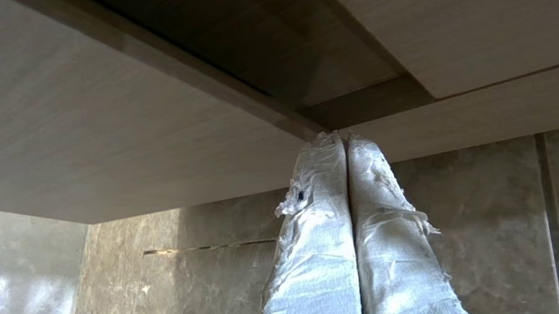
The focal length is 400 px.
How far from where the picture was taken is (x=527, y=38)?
0.154 meters

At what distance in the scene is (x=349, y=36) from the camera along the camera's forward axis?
0.650 feet

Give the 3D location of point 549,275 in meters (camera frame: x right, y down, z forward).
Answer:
(0.159, 0.070, 0.221)

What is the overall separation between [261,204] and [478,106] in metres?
0.227

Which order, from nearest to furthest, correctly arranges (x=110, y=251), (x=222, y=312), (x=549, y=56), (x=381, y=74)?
(x=549, y=56), (x=381, y=74), (x=222, y=312), (x=110, y=251)

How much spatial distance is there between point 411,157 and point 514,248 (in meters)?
0.089

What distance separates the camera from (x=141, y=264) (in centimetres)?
46.0

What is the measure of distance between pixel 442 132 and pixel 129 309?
15.07 inches

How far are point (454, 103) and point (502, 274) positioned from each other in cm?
11.6

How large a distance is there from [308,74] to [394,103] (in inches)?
2.03

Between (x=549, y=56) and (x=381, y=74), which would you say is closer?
(x=549, y=56)

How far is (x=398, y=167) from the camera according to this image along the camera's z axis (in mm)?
309

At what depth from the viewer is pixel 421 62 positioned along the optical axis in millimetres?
174

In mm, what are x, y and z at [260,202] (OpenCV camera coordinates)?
(-16, 44, 385)

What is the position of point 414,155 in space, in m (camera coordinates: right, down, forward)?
(0.097, -0.001, 0.279)

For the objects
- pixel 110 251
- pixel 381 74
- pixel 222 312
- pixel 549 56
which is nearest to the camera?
pixel 549 56

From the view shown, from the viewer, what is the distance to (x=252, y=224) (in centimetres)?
38.0

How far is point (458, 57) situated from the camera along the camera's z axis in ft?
0.555

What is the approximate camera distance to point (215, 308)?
1.220 ft

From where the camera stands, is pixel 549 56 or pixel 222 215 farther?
pixel 222 215

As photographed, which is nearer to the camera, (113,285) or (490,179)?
(490,179)

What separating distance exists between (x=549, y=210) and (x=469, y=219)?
48mm

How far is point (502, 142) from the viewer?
0.262 m
